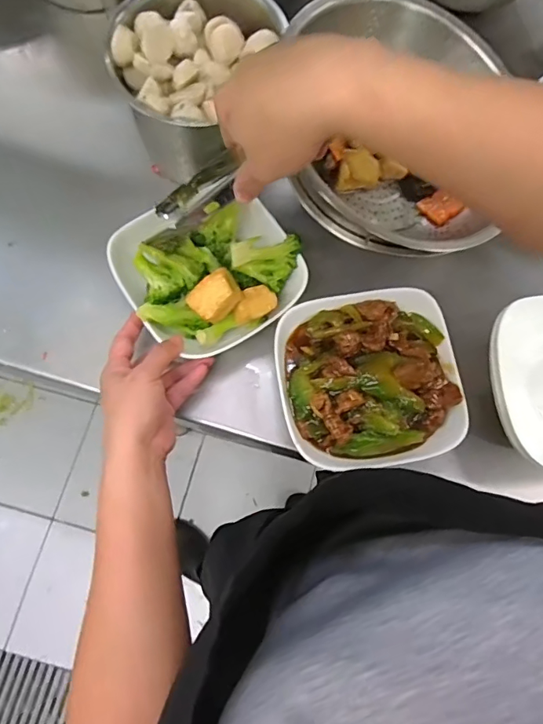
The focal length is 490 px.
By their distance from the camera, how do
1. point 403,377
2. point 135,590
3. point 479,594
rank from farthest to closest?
point 403,377 > point 135,590 > point 479,594

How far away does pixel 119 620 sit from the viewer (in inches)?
12.22

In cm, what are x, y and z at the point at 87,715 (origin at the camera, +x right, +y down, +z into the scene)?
(-10.8, 20.7, 28.8)

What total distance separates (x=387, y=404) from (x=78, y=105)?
0.491 m

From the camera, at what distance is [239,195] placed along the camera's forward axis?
0.333 metres

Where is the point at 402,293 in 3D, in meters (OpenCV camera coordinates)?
(0.116, -0.061, 0.436)

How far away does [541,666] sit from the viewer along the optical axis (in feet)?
0.544

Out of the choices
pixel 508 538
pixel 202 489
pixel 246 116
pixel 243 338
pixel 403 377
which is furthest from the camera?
pixel 202 489

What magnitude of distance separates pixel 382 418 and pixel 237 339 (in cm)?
14.4

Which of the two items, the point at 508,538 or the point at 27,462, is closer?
the point at 508,538

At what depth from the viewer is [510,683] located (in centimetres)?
16.6

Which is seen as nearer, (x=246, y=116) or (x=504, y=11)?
(x=246, y=116)

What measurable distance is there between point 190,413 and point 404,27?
374 mm

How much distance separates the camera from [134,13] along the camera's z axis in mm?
426

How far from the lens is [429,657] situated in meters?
0.186

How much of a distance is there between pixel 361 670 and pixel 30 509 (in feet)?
4.230

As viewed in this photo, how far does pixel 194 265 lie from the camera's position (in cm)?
42.3

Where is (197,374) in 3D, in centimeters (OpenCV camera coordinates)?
(-6.4, 1.1, 42.1)

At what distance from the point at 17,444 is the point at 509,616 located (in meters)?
1.347

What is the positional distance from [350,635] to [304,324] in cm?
27.3

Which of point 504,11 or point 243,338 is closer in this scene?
point 243,338

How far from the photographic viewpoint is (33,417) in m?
1.311

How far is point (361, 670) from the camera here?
191mm
